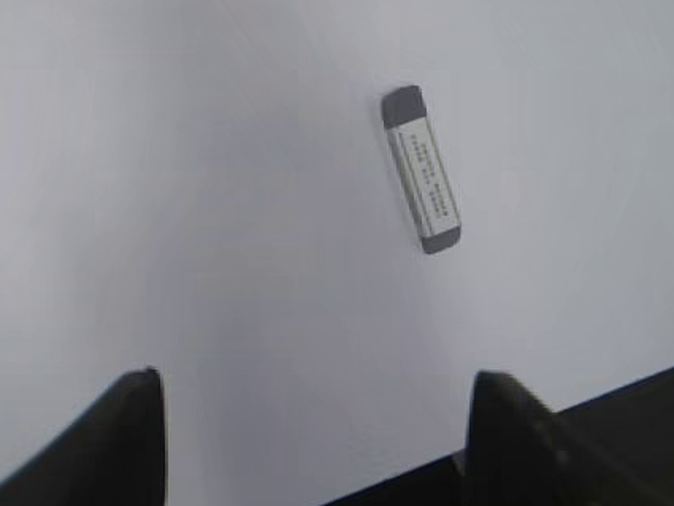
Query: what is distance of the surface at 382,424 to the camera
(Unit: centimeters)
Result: 30.9 centimeters.
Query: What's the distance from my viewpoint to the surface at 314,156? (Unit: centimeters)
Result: 28.9 centimeters.
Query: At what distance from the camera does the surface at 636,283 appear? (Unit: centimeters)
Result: 33.0 centimeters.
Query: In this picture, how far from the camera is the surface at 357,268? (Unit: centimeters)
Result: 29.9 centimeters.
